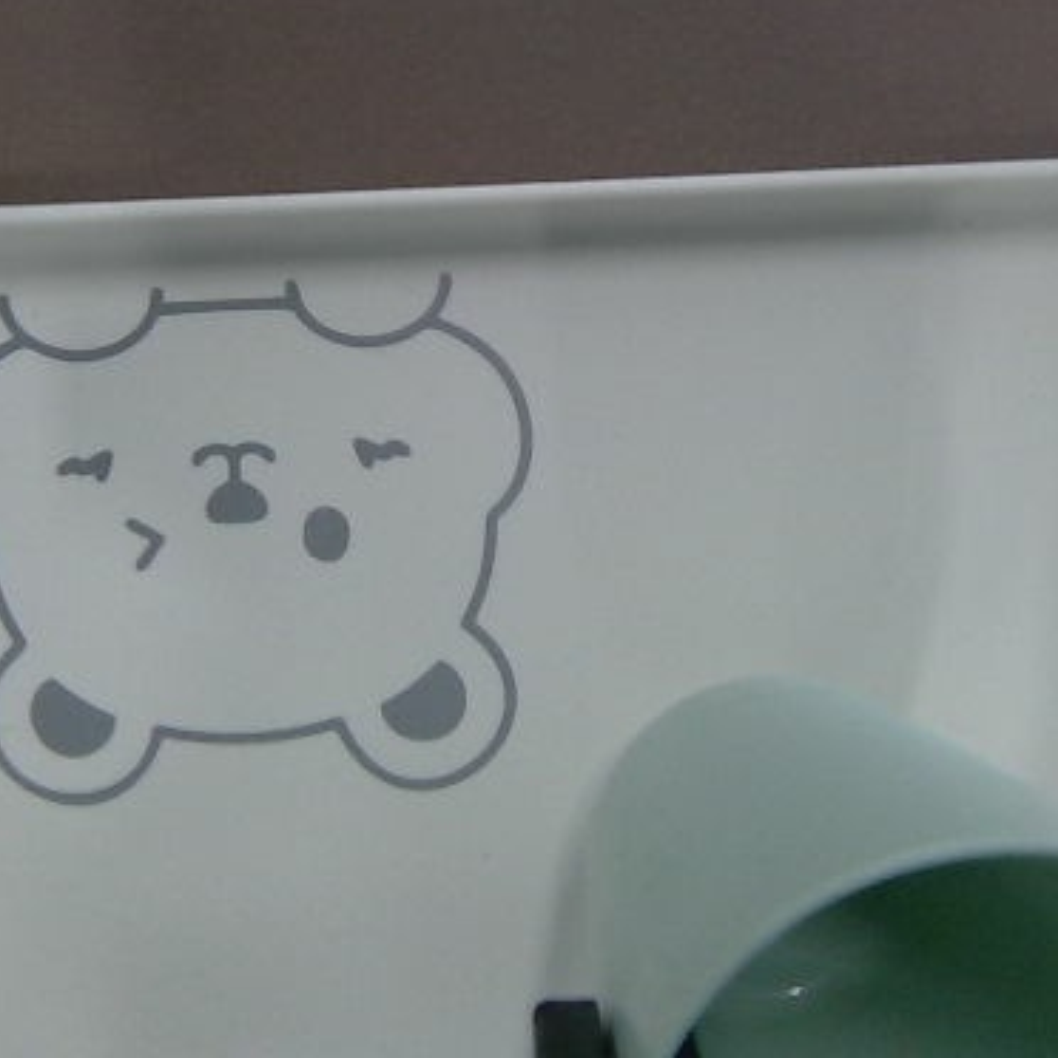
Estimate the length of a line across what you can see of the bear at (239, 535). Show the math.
True span ≈ 7.9 cm
Edge pixels: (229, 293), (248, 742)
Span in pixels = √((248 − 229)² + (742 − 293)²) = 449 px
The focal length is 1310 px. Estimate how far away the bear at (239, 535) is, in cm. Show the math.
Distance = focal length × true span / span in pixels = 1310 × 7.9 / 449 = 23.0 cm
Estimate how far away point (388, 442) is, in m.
0.23
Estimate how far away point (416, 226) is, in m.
0.22
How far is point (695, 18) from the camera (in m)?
0.23
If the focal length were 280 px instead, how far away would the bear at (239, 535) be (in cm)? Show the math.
Distance = focal length × true span / span in pixels = 280 × 7.9 / 449 = 4.9 cm
